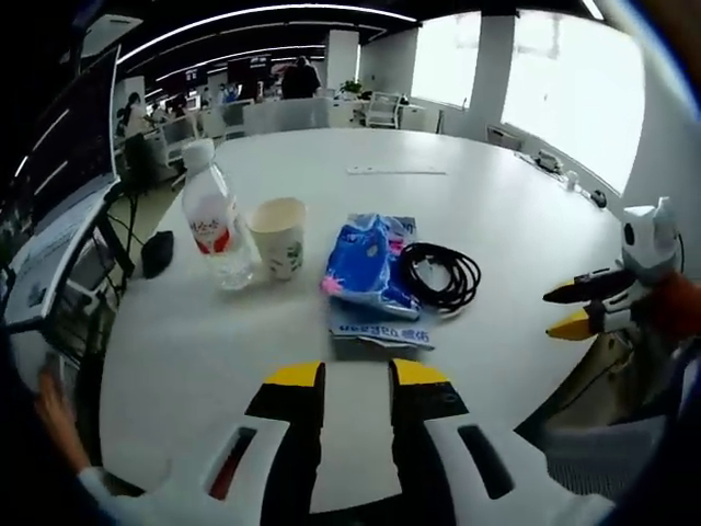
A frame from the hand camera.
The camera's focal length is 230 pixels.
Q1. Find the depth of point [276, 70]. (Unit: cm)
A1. 232.9cm.

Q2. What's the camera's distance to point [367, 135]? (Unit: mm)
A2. 888mm.

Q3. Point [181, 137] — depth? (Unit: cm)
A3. 172.4cm.

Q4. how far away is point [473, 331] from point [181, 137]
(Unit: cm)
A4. 294.1cm.

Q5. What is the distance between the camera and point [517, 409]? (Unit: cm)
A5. 15.9cm.

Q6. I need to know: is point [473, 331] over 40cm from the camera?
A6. Nope.

